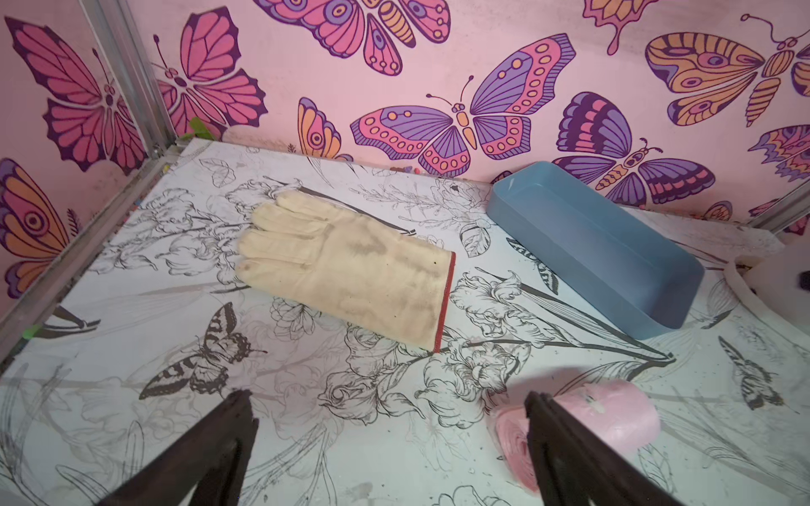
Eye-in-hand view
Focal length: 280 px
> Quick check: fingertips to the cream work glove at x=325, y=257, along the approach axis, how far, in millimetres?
214 mm
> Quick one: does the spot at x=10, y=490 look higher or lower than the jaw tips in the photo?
lower
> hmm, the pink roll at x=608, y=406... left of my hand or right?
right
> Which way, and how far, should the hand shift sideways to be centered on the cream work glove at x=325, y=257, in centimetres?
7.5 cm left
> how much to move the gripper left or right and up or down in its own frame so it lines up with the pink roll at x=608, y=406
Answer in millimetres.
177 mm right, 125 mm down
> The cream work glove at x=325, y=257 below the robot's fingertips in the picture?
no
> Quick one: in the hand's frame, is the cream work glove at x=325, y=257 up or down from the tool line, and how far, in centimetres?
6.2 cm down
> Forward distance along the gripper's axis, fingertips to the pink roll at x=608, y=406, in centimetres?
9.0 cm
